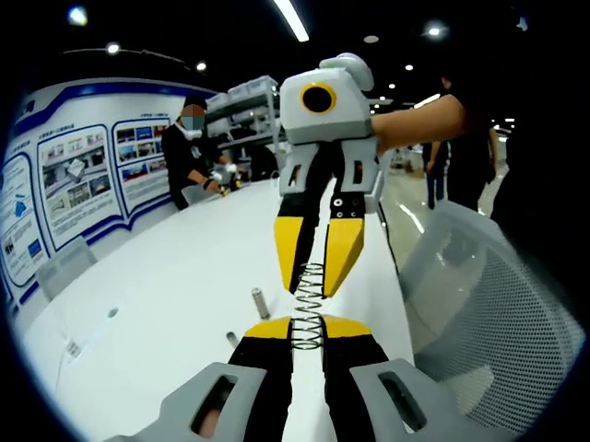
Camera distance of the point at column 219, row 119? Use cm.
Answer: 258.9 cm
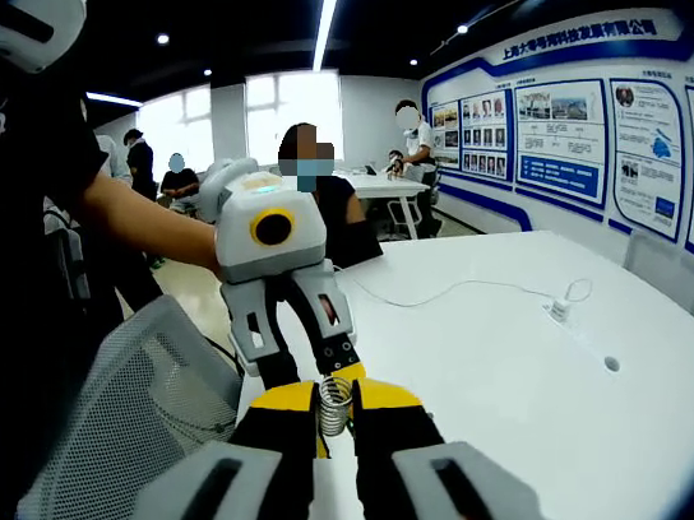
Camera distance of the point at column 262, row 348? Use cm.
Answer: 15.4 cm
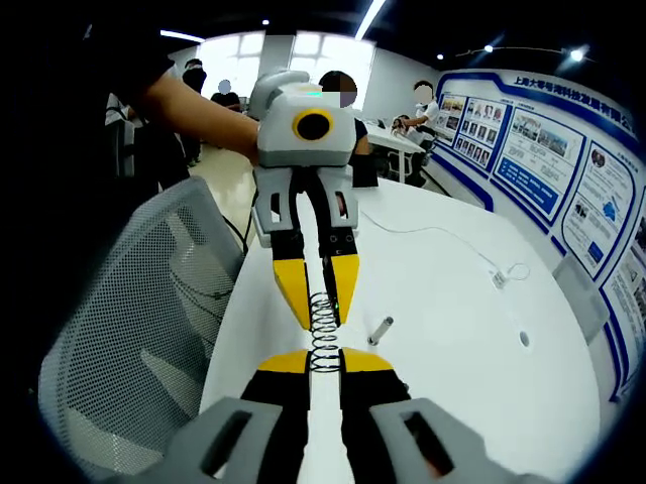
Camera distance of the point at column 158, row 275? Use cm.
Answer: 21.1 cm
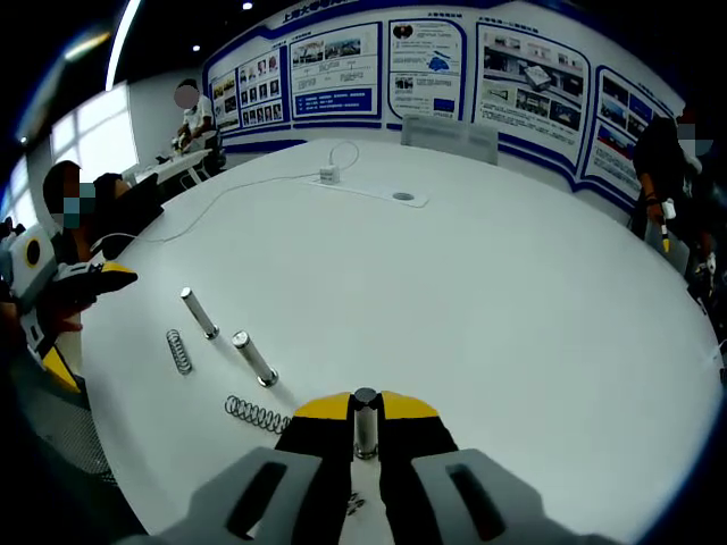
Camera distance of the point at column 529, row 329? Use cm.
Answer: 20.4 cm
